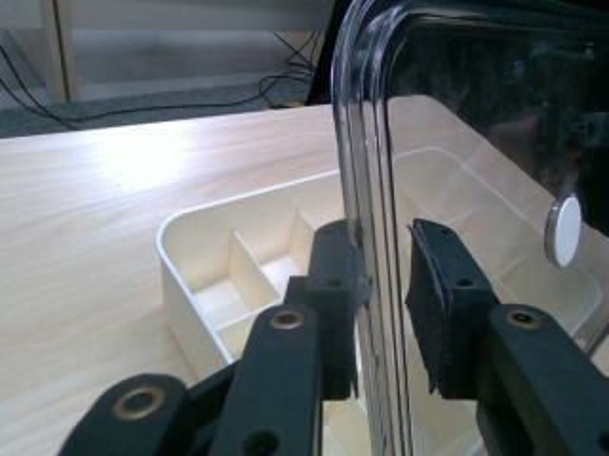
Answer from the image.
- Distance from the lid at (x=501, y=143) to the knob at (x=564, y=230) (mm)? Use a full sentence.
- The distance of the knob at (x=564, y=230) from the lid at (x=501, y=143) is about 104 mm.
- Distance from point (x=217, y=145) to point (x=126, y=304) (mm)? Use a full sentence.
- The distance of point (x=126, y=304) from point (x=217, y=145) is about 199 mm.
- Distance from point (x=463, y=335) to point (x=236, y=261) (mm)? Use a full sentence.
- The distance of point (x=236, y=261) from point (x=463, y=335) is about 236 mm.
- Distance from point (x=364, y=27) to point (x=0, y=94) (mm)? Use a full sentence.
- The distance of point (x=0, y=94) from point (x=364, y=27) is about 1501 mm.
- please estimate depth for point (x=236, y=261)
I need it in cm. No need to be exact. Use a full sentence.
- Seen from the camera, point (x=236, y=261) lies at a depth of 30 cm.
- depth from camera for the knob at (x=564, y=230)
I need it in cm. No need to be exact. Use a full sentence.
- The distance from the camera to the knob at (x=564, y=230) is 26 cm.
